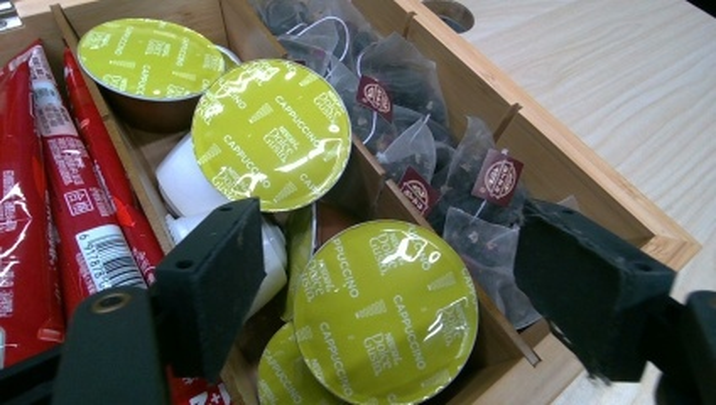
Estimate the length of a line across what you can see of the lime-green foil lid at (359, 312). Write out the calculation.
Actual size ≈ 5.1 cm
Edges: (294, 312), (477, 312)
Size in pixels = 477 - 294 = 183 px
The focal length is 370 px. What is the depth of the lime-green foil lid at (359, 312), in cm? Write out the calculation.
Distance from the camera = focal length * actual size / size in pixels = 370 * 5.1 / 183 = 10.3 cm
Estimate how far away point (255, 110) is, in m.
0.124
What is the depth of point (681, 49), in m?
0.311
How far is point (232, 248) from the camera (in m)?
0.076
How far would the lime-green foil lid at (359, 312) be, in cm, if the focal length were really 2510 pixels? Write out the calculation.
Distance from the camera = focal length * actual size / size in pixels = 2510 * 5.1 / 183 = 70.0 cm
